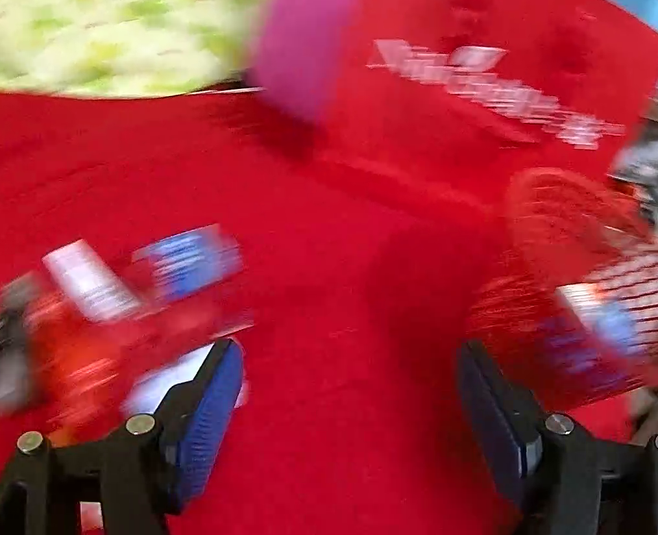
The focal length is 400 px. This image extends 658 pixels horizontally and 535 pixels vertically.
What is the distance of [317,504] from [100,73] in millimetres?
816

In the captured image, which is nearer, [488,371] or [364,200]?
[488,371]

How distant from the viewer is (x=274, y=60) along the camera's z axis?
585mm

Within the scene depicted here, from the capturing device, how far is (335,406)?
1.008 feet

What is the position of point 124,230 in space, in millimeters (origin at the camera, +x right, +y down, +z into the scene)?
(-224, -38, 394)

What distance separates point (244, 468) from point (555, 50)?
18.05 inches

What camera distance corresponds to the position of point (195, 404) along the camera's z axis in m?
0.088

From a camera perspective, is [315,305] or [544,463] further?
[315,305]

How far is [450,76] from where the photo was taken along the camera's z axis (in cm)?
36.3

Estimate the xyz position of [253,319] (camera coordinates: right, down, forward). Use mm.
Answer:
(-67, 47, 349)

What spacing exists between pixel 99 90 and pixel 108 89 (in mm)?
18

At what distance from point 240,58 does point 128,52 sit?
255 millimetres

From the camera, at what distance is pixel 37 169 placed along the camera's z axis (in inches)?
17.07

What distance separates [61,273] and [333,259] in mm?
286

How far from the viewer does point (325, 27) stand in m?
0.487

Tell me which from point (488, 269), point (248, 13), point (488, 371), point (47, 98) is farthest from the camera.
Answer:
point (248, 13)

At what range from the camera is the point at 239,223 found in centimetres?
43.3

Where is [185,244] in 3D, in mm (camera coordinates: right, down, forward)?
(-124, -19, 328)

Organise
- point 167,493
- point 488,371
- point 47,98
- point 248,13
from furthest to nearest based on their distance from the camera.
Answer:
1. point 248,13
2. point 47,98
3. point 488,371
4. point 167,493

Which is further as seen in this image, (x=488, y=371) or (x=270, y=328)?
(x=270, y=328)

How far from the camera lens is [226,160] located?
1.675 feet

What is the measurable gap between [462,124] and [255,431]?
356 millimetres

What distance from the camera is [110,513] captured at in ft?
0.175
